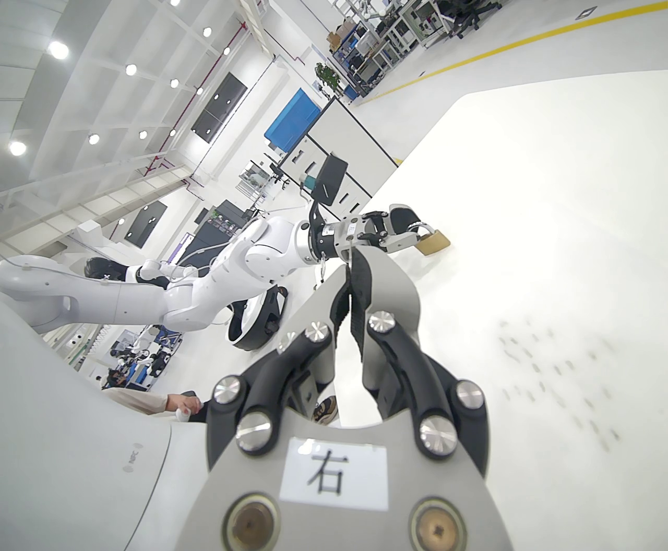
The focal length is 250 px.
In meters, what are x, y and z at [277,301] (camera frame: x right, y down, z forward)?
(-0.678, 0.426, 2.792)

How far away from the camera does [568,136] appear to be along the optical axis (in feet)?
0.982

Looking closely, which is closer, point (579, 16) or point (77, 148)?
point (579, 16)

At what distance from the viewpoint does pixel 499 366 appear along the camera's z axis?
22.7cm

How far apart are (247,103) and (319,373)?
6676 mm

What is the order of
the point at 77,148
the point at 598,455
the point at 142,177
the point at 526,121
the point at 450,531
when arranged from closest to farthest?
the point at 450,531, the point at 598,455, the point at 526,121, the point at 77,148, the point at 142,177

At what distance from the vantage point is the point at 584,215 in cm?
23.8

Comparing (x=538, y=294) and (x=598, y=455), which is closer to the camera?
(x=598, y=455)

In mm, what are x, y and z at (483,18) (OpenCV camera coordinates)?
(1922, -3295, 3091)

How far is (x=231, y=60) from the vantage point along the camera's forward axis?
510.4 cm

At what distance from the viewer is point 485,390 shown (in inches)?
8.87

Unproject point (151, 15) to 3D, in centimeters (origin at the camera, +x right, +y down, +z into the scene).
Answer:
(-258.5, -338.8, 298.5)

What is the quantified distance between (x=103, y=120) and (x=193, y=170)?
6.530 ft

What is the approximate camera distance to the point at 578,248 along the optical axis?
22.7cm

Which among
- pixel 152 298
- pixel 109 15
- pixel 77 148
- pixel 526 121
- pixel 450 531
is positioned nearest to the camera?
pixel 450 531

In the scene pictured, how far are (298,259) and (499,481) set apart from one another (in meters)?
0.347

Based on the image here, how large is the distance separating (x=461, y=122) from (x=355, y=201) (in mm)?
1990

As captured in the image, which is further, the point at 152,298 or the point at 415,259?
the point at 152,298

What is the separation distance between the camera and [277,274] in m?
0.447

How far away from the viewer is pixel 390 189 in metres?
0.615

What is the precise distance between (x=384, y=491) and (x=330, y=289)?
0.232ft

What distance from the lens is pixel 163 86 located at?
4.256 m

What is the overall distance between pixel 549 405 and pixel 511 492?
7.1 centimetres
